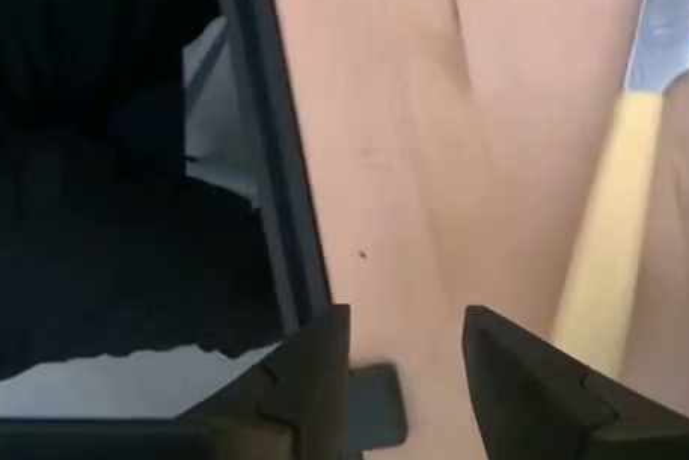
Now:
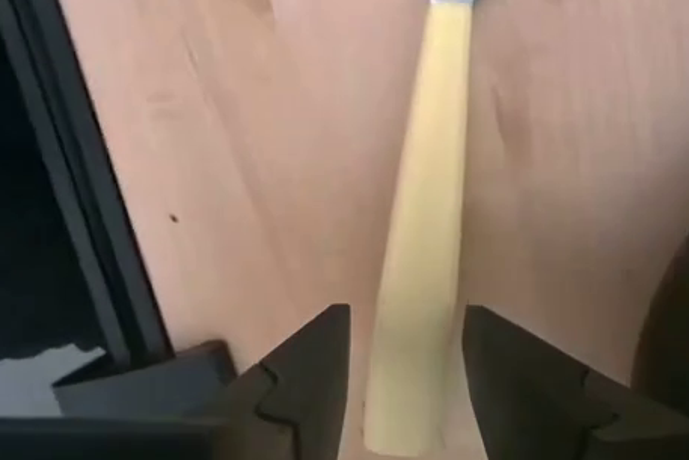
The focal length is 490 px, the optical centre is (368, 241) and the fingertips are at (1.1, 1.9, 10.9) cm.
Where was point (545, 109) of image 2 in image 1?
out of view
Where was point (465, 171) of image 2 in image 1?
[645, 229]
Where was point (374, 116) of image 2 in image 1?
[557, 182]
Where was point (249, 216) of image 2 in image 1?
[428, 254]
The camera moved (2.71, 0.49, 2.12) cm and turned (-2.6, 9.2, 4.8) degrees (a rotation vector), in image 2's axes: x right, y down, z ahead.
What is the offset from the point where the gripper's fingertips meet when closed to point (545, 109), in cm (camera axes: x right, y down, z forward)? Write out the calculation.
Match in image 1: out of view, so can't triangulate
Estimated depth ≈ 11.2 cm
Right of the camera = (x − centre x) × depth ÷ focal length = (545 − 368) × 11.2 ÷ 490 = 4.0 cm
Down from the camera = (y − centre y) × depth ÷ focal length = (109 − 241) × 11.2 ÷ 490 = -3.0 cm
Offset = (right, down, depth) − fingertips = (4.0, -3.0, 11.2) − (1.1, 1.9, 10.9) = (2.9, -4.9, 0.3) cm
Between the fingers? no
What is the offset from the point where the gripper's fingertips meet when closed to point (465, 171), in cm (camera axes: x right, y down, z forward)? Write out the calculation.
Match in image 1: (645, 229)
Lens distortion: small
Without the rotation = (645, 229) rotated by (2.6, -9.2, -4.8) degrees = (547, 190)
Parallax in x = 547 − 465 = 82 px
Pixels from centre = 547 − 368 = 179 px
Depth = (focal length × move right − pixels from centre × move ahead) ÷ parallax = (490 × 2.71 − 179 × 2.12) ÷ 82 = (1327.9 − 379.48) ÷ 82 = 948.42 ÷ 82 = 11.6 cm
Right of the camera = (x − centre x) × depth ÷ focal length = (465 − 368) × 11.6 ÷ 490 = 2.3 cm
Down from the camera = (y − centre y) × depth ÷ focal length = (171 − 241) × 11.6 ÷ 490 = -1.7 cm
Offset = (right, down, depth) − fingertips = (2.3, -1.7, 11.6) − (1.1, 1.9, 10.9) = (1.2, -3.6, 0.7) cm
Between the fingers? no
